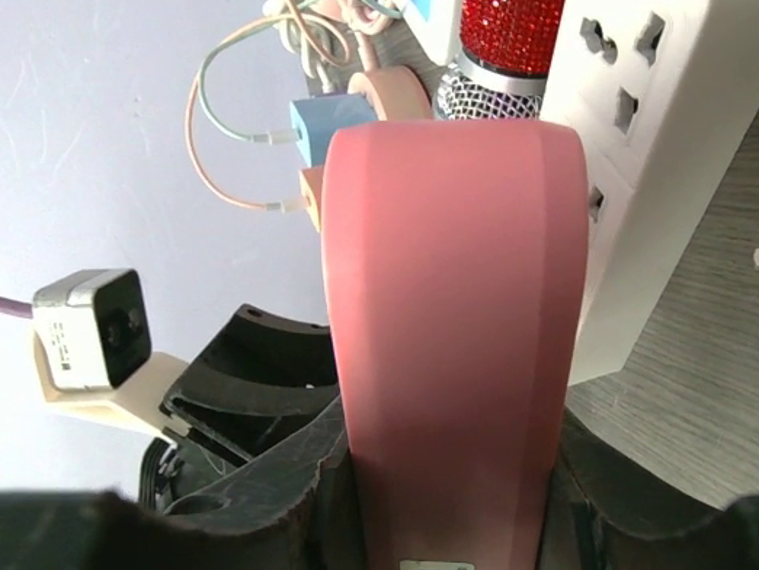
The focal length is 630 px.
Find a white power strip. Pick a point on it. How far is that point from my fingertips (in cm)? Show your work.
Where the fingertips would meet: at (455, 391), depth ≈ 14.9 cm
White power strip: at (672, 42), depth ≈ 13.7 cm
Ahead = object depth − fingertip depth = 13.7 − 14.9 = -1.2 cm
Right of the fingertips ≈ 4.8 cm
Down from the fingertips ≈ -7.8 cm
Distance = √(ahead² + right² + down²) = √((-1.2)² + 4.8² + (-7.8)²) = 9.2 cm
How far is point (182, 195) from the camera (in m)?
0.698
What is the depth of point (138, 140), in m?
0.668
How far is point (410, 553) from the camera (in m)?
0.107
